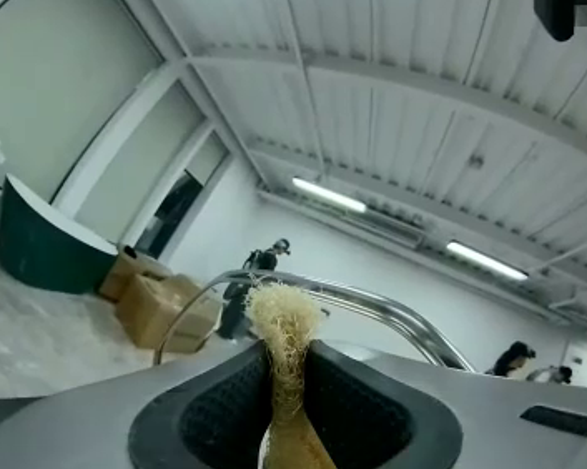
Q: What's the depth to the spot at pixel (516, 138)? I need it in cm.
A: Approximately 164.2cm.
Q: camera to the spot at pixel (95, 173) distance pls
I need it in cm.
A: I'd say 216.4cm.
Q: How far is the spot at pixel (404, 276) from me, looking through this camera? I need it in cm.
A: The depth is 425.9cm.
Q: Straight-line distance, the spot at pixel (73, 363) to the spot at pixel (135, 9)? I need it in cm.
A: Approximately 312.5cm.
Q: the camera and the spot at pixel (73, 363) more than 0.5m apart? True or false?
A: true
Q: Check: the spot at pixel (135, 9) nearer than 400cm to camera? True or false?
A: true
